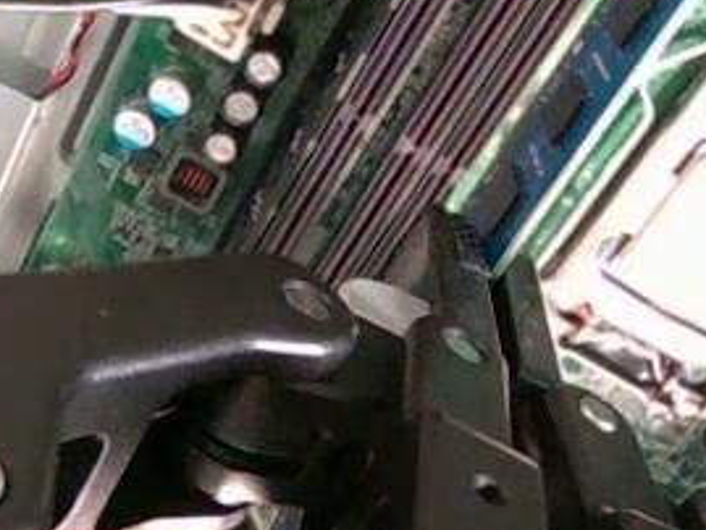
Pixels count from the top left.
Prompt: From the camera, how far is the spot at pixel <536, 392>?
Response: 14 centimetres

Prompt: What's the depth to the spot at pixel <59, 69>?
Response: 21 centimetres

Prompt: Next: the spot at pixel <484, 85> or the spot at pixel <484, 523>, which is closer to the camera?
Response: the spot at pixel <484, 523>

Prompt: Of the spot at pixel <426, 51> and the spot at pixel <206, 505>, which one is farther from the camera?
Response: the spot at pixel <426, 51>

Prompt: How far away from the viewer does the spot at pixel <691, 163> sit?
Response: 20 centimetres

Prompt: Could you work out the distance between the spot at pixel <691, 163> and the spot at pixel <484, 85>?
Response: 4 centimetres

